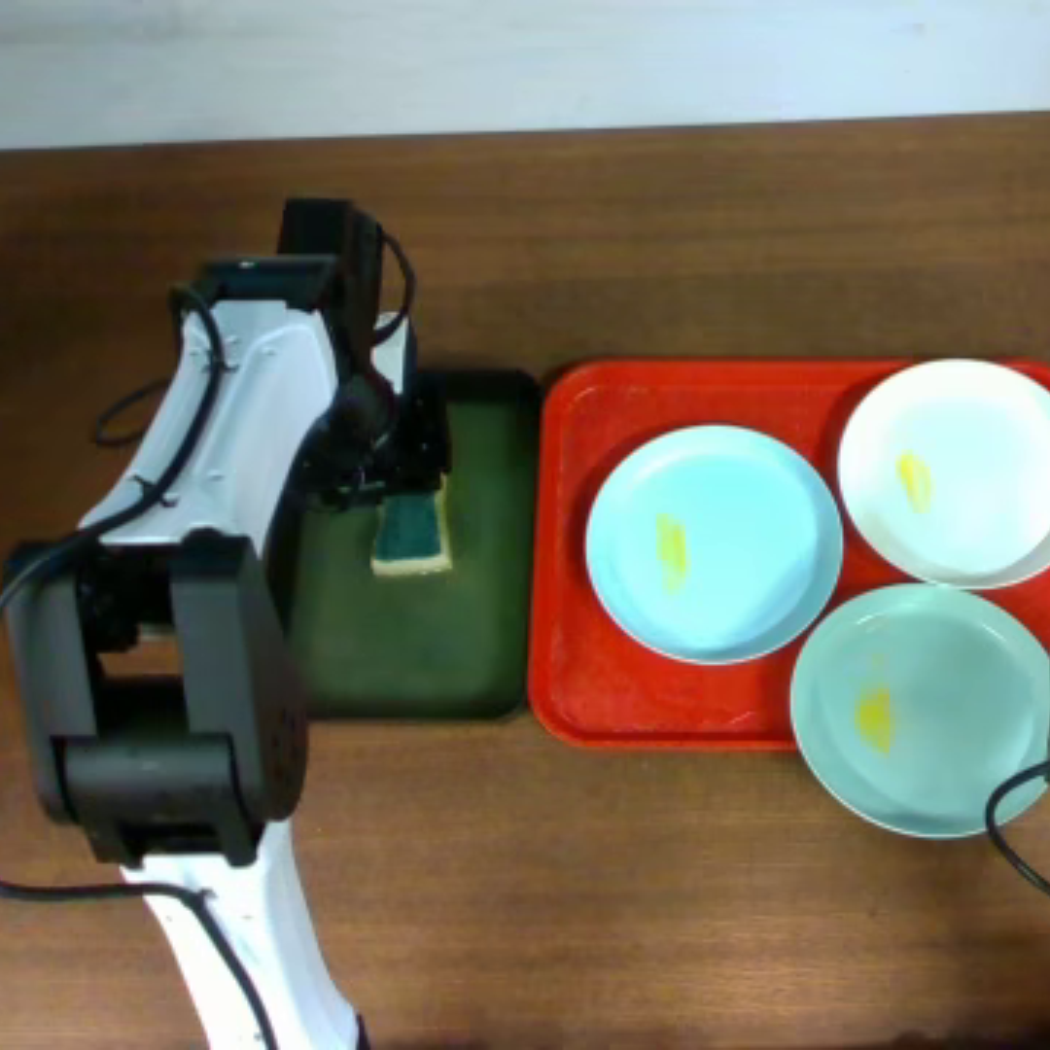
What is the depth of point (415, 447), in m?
0.838
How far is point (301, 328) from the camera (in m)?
0.639
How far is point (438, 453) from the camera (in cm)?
83.6
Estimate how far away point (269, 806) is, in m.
0.529
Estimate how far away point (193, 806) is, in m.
0.528
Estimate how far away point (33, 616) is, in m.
0.505
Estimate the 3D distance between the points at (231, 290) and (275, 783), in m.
0.260
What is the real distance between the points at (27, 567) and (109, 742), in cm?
7.5
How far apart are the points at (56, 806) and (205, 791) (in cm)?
6.0
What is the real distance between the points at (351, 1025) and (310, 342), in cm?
34.9
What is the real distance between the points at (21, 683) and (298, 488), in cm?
33.2
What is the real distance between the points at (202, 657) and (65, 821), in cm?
9.7
